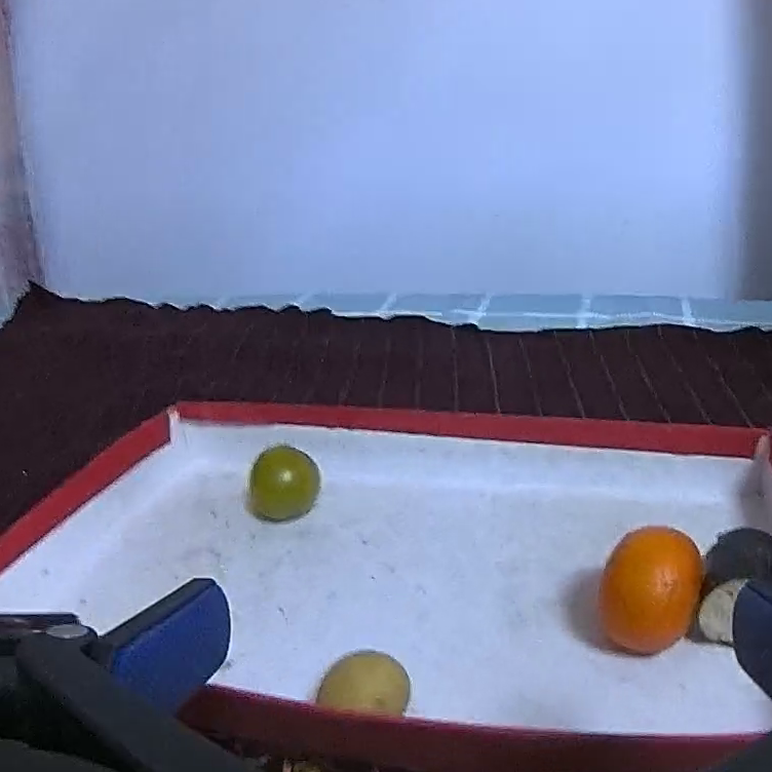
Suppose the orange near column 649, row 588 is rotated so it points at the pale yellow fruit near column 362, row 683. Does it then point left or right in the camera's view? left
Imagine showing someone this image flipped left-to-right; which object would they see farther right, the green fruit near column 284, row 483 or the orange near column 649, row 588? the green fruit
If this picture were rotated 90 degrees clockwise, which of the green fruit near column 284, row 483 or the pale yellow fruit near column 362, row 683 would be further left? the pale yellow fruit
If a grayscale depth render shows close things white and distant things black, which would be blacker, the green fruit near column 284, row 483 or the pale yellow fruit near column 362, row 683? the green fruit
